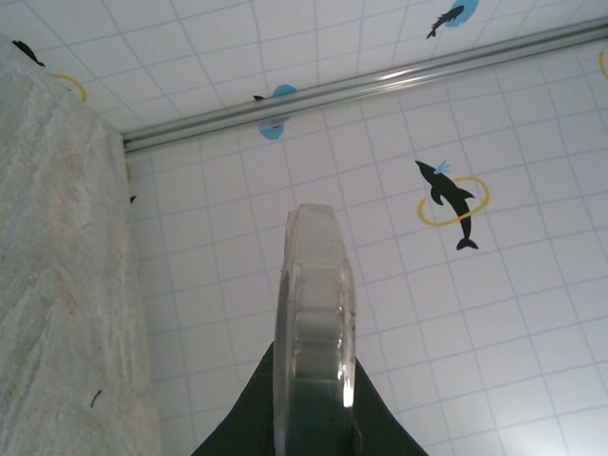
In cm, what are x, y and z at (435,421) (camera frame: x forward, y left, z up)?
(61.0, -21.9, -31.6)

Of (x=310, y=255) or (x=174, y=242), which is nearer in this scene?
(x=310, y=255)

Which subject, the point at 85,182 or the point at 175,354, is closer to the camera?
the point at 85,182

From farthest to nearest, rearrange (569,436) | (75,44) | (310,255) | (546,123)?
(546,123) → (569,436) → (75,44) → (310,255)

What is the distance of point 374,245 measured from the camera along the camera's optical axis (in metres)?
0.670

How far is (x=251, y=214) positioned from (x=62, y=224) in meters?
0.316

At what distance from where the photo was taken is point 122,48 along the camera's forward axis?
51.0 centimetres

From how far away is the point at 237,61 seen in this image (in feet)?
1.932

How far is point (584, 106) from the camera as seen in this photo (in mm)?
694

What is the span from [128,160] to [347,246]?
45.3cm

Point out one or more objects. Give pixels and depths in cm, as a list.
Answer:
- case (313, 304): 7.0 cm

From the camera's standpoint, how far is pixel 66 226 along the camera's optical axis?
45.1 centimetres

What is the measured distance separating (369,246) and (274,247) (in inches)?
6.75

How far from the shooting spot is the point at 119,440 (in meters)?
0.458

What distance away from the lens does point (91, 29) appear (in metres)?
0.468

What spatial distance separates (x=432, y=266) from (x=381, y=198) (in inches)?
5.99

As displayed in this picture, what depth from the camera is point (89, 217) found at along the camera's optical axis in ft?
1.656

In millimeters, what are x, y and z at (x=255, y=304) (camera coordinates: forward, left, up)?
(661, 85, -132)
